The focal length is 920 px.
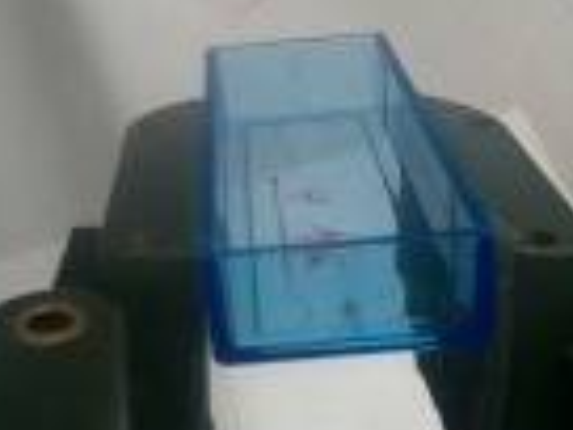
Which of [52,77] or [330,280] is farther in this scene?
[52,77]

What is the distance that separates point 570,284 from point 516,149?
2.0 centimetres

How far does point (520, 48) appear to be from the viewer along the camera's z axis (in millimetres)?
249

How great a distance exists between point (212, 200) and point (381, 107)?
0.03m

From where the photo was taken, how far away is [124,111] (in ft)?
0.80

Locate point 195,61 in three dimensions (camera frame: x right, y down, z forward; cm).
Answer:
(-2.5, -4.3, 25.2)

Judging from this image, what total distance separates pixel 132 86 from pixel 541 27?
11.4 centimetres

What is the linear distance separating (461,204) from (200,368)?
0.03m

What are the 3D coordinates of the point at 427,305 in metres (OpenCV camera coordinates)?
(0.012, 0.007, 0.079)

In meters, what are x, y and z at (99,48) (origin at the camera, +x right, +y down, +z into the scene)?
(-0.054, -0.048, 0.256)

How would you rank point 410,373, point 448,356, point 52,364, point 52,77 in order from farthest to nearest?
point 52,77
point 410,373
point 448,356
point 52,364

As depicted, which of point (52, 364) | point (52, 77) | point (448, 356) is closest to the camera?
point (52, 364)

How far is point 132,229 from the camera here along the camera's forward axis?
0.08 m

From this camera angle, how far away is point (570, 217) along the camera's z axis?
3.22 inches

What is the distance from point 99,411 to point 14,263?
0.17 meters

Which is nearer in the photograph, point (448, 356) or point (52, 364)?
point (52, 364)

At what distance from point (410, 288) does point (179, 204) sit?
0.02 m

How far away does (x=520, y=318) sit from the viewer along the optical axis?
0.08 meters

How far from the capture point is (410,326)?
0.258 ft

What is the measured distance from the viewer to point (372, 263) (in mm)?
79

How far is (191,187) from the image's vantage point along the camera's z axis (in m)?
0.09

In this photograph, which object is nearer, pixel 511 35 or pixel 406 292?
pixel 406 292

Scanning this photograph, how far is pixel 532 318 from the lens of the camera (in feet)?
0.25
